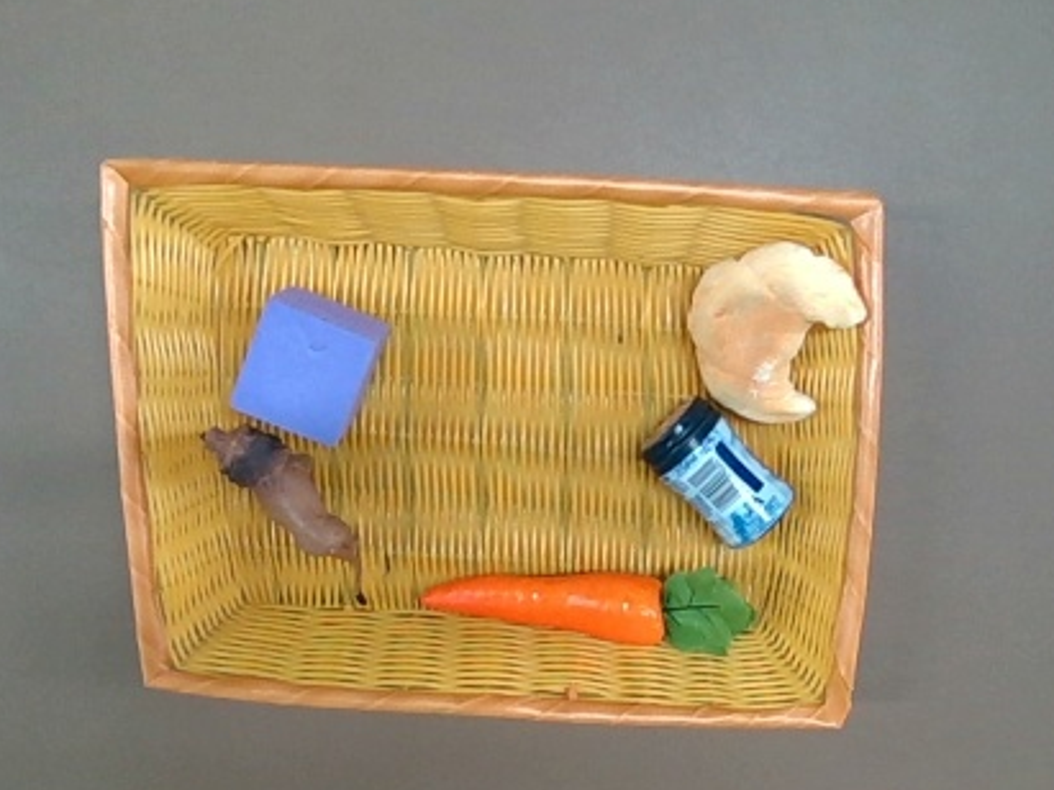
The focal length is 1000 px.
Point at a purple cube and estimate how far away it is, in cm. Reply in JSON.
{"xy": [306, 375], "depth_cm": 50.9}
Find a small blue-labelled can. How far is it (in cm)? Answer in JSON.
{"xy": [698, 455], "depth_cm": 53.3}
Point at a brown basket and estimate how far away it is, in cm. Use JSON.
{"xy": [534, 293], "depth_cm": 55.5}
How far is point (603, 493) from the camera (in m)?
0.58
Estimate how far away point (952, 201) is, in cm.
54.5
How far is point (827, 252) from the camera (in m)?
0.51
